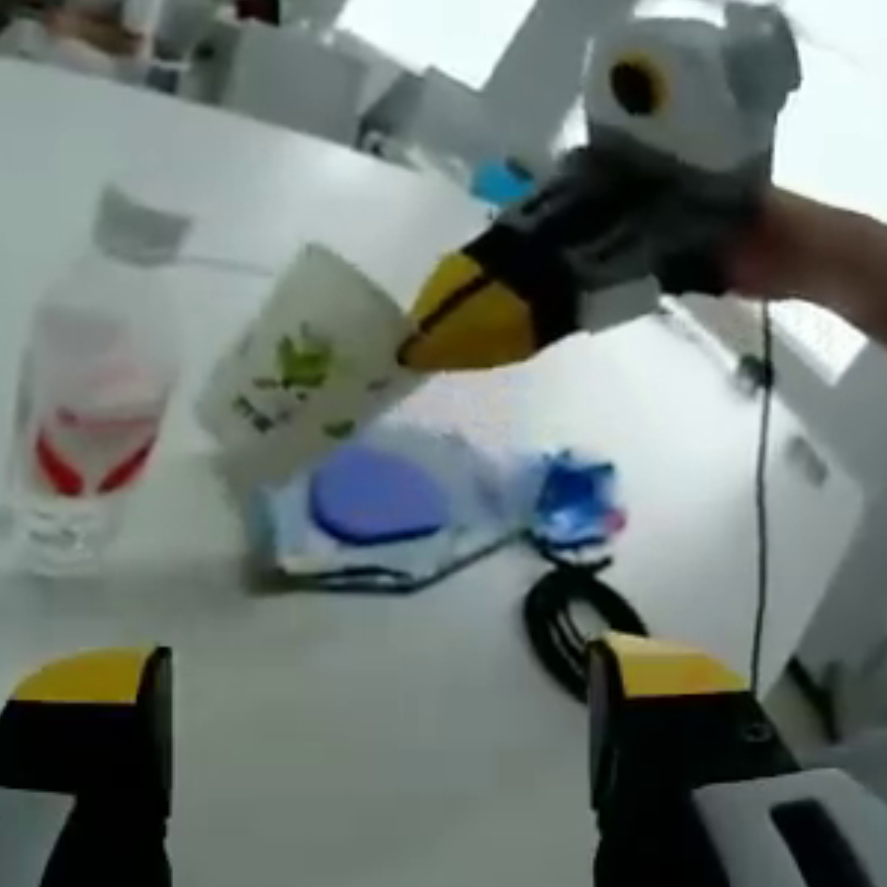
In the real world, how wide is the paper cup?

0.057 m, roughly.

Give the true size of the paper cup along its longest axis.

0.085 m or so.

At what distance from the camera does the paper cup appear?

0.223 m from the camera.

